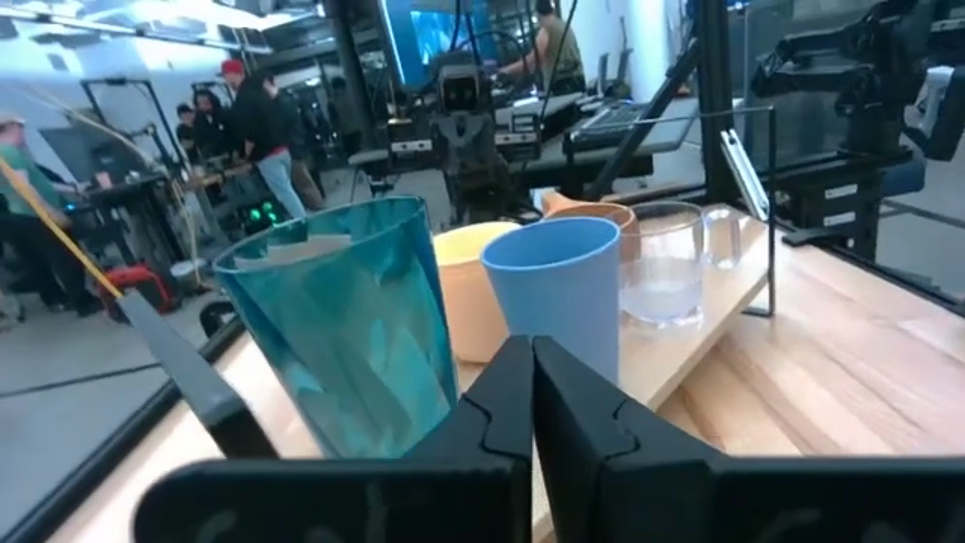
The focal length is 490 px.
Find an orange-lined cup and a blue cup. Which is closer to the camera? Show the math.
Orange-lined cup: pixel (474, 314), depth ≈ 35.3 cm
Blue cup: pixel (551, 308), depth ≈ 26.1 cm
Comparison: 26.1 < 35.3
Closer: blue cup
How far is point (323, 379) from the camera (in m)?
0.189
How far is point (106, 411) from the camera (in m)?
2.445
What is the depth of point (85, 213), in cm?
364.5
